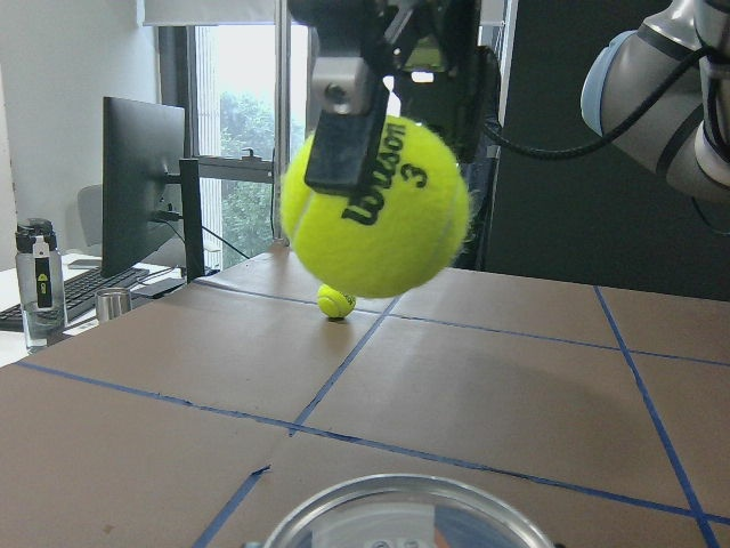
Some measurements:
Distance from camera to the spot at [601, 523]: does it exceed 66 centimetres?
No.
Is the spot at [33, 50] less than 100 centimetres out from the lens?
No.
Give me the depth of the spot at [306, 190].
23.1 centimetres.
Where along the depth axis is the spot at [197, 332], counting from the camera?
82.9 centimetres.
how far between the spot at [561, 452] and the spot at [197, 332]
54.9 centimetres.
